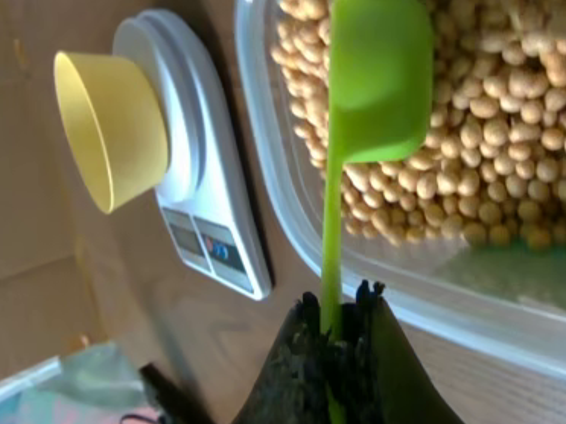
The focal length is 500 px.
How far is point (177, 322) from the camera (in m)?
0.607
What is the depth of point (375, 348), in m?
0.070
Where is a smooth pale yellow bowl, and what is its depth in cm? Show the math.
Pixel: (113, 120)
Edges: (90, 55), (138, 193)
Size in the image = sqrt((138 - 90)^2 + (193 - 55)^2) = 146 px
Physical size ≈ 9.7 cm
Distance = focal length * physical size / size in the image = 500 * 9.7 / 146 = 33.2 cm
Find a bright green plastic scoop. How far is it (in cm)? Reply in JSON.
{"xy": [381, 67], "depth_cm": 11.6}
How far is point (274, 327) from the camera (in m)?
0.384
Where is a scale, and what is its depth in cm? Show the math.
Pixel: (201, 190)
Edges: (149, 11), (232, 288)
Size in the image = sqrt((232 - 149)^2 + (288 - 11)^2) = 289 px
Physical size ≈ 21.6 cm
Distance = focal length * physical size / size in the image = 500 * 21.6 / 289 = 37.4 cm
